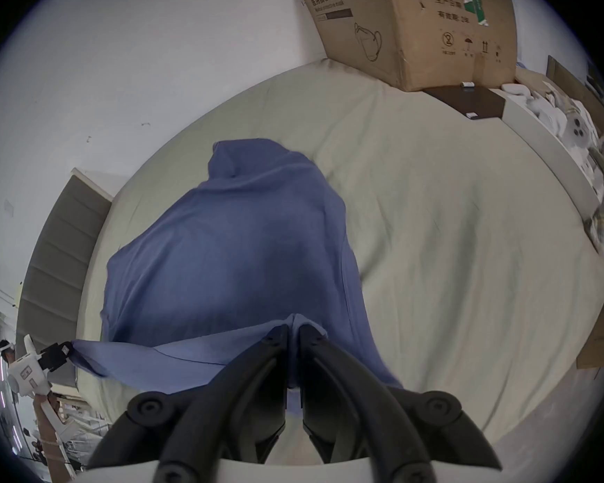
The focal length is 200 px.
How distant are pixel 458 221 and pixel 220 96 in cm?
100.3

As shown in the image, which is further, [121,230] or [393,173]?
[121,230]

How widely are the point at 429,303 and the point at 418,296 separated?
1.4 cm

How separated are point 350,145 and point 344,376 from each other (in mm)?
314

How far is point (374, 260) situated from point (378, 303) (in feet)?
0.151

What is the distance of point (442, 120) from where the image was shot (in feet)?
0.857

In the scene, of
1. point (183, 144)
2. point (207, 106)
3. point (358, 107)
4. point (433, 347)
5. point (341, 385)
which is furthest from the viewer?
point (207, 106)

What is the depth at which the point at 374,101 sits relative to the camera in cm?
33.9

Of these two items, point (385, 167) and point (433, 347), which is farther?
point (385, 167)

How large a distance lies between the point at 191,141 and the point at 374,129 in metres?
0.613

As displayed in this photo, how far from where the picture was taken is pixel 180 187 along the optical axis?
428mm

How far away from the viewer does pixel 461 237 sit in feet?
0.574

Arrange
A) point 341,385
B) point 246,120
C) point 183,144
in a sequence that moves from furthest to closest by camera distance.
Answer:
1. point 183,144
2. point 246,120
3. point 341,385

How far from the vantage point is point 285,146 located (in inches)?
13.43

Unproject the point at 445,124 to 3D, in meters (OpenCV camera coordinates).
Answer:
(0.260, -0.210, 0.254)

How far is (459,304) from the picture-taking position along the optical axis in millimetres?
148

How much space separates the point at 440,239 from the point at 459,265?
35mm

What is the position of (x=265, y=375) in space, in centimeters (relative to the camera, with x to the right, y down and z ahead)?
(-1.4, 5.3, 6.5)

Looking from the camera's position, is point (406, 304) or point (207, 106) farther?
point (207, 106)

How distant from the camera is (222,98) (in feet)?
2.354

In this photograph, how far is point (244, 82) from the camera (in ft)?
2.254

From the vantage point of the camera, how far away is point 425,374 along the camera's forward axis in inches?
5.13

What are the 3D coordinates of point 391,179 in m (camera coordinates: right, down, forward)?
(0.119, -0.083, 0.238)
